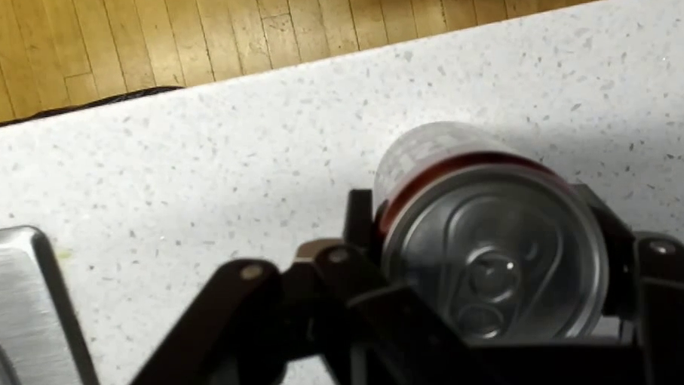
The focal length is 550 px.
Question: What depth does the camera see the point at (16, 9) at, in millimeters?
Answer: It's roughly 1105mm from the lens.

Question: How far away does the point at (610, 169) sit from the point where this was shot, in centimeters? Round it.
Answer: The depth is 23cm.

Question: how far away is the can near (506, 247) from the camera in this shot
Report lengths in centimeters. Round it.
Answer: 14cm from the camera.

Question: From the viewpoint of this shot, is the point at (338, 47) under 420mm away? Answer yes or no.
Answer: no

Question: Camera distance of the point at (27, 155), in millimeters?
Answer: Somewhere near 241mm.

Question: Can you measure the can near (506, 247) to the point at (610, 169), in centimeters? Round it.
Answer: approx 12cm

